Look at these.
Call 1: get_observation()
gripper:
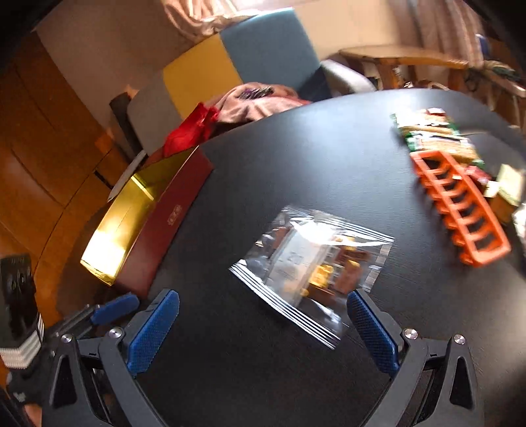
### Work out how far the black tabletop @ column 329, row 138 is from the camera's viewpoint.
The camera sees the black tabletop @ column 329, row 138 at a depth of 0.276 meters.

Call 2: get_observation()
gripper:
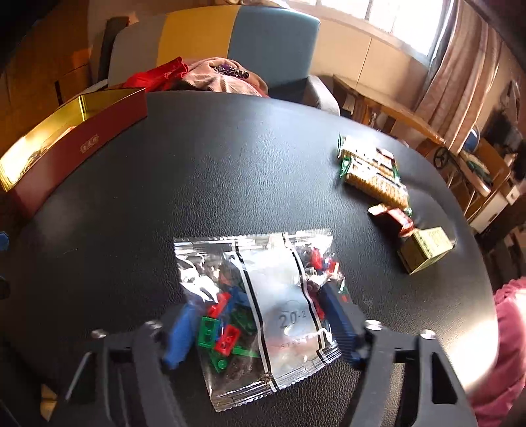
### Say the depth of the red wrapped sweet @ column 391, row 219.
The estimated depth of the red wrapped sweet @ column 391, row 219 from the camera is 0.183 meters.

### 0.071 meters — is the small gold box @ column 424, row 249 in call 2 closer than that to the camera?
no

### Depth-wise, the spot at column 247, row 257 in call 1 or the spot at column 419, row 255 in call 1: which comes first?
Measured from the camera, the closer of the spot at column 247, row 257 in call 1 and the spot at column 419, row 255 in call 1 is the spot at column 419, row 255 in call 1.

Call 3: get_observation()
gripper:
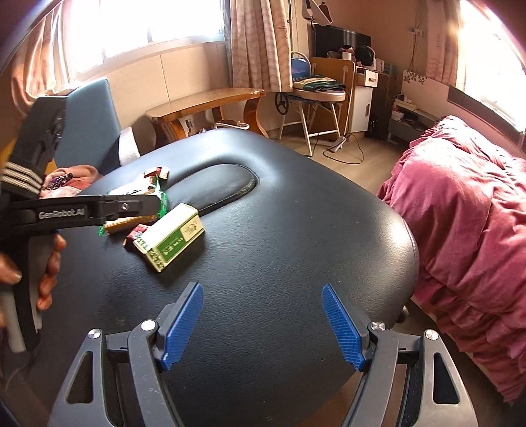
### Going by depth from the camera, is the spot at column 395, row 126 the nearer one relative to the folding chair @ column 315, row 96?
no

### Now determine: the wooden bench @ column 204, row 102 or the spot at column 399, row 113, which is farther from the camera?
Of the wooden bench @ column 204, row 102 and the spot at column 399, row 113, the one with the larger depth is the spot at column 399, row 113.

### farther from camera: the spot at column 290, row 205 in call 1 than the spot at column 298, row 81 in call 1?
no

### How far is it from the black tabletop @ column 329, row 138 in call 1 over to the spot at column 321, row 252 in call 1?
The real-world distance between the black tabletop @ column 329, row 138 in call 1 and the spot at column 321, row 252 in call 1 is approximately 0.196 meters.

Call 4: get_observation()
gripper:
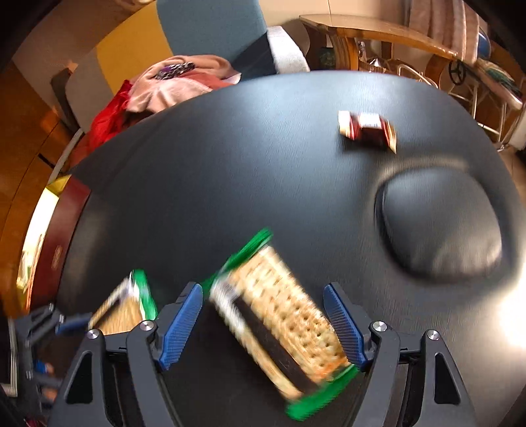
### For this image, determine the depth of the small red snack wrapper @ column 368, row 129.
From the look of it, the small red snack wrapper @ column 368, row 129 is 0.146 meters from the camera.

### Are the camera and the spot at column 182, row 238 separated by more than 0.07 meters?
yes

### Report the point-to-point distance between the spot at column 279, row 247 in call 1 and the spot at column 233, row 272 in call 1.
The 3D distance between the spot at column 279, row 247 in call 1 and the spot at column 233, row 272 in call 1 comes to 0.054 meters.

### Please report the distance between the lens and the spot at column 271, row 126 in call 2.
The camera is separated from the spot at column 271, row 126 in call 2 by 0.286 meters.

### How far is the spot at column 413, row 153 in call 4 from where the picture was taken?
Relative to the camera, the spot at column 413, row 153 in call 4 sits at a depth of 0.145 meters.

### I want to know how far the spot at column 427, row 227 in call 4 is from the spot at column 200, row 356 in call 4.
In the real scene, the spot at column 427, row 227 in call 4 and the spot at column 200, row 356 in call 4 are separated by 0.194 meters, point to point.

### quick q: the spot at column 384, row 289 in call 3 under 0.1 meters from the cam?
no

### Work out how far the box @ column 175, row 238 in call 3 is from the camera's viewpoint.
The box @ column 175, row 238 in call 3 sits 0.191 meters from the camera.

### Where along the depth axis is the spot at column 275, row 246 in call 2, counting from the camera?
Looking through the camera, the spot at column 275, row 246 in call 2 is about 0.126 meters away.

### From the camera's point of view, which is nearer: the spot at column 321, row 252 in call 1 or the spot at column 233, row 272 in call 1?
Comparing how far the spot at column 321, row 252 in call 1 and the spot at column 233, row 272 in call 1 are from the camera, the nearer is the spot at column 321, row 252 in call 1.

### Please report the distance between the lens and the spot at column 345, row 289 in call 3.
The spot at column 345, row 289 in call 3 sits 0.164 meters from the camera.

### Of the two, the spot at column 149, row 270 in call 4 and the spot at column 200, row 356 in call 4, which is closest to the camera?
Between the spot at column 200, row 356 in call 4 and the spot at column 149, row 270 in call 4, the nearer to the camera turns out to be the spot at column 200, row 356 in call 4.

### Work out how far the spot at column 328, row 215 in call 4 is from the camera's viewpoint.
The picture puts the spot at column 328, row 215 in call 4 at a depth of 0.142 meters.

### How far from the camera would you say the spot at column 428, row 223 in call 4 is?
The distance from the camera to the spot at column 428, row 223 in call 4 is 0.119 meters.

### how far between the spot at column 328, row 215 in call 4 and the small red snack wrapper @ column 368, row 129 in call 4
The actual distance between the spot at column 328, row 215 in call 4 and the small red snack wrapper @ column 368, row 129 in call 4 is close to 0.091 meters.

